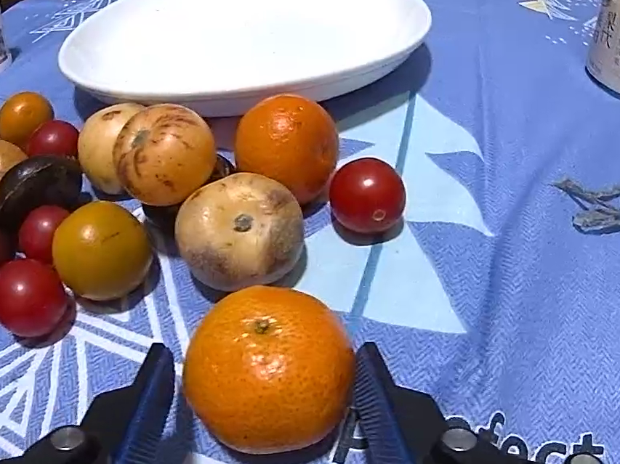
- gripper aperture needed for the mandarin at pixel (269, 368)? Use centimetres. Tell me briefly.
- The mandarin at pixel (269, 368) has a width of 4 cm.
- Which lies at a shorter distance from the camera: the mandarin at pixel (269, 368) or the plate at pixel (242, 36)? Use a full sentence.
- For the mandarin at pixel (269, 368) versus the plate at pixel (242, 36), closer to the camera is the mandarin.
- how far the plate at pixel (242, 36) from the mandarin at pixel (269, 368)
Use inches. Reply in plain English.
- Straight-line distance, the plate at pixel (242, 36) to the mandarin at pixel (269, 368): 11 in.
